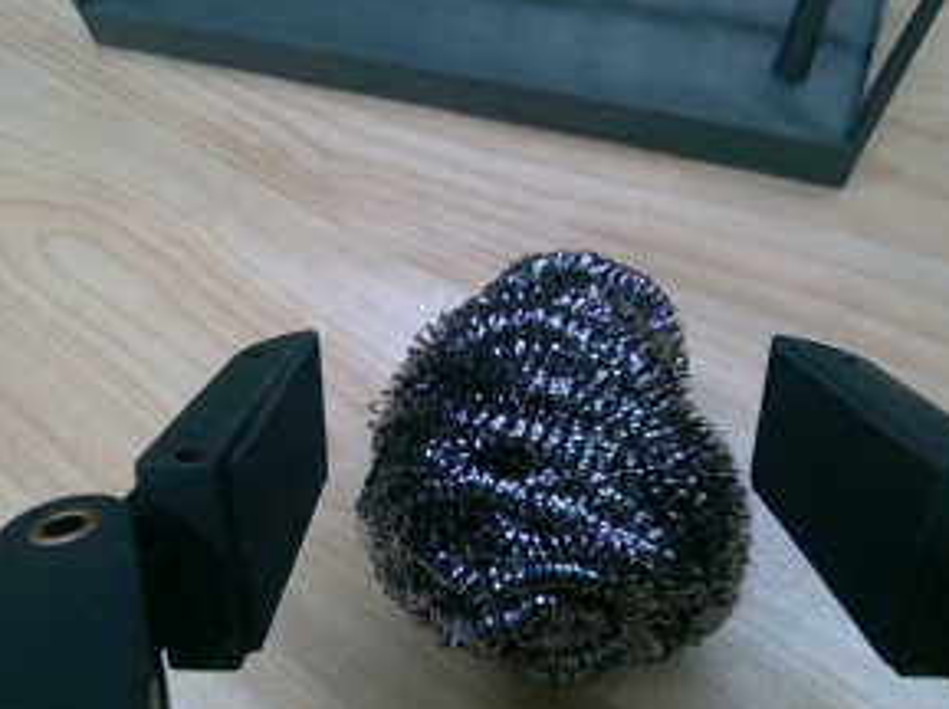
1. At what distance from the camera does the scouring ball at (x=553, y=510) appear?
approx. 8.7 cm
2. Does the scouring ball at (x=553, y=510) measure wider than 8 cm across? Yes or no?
no
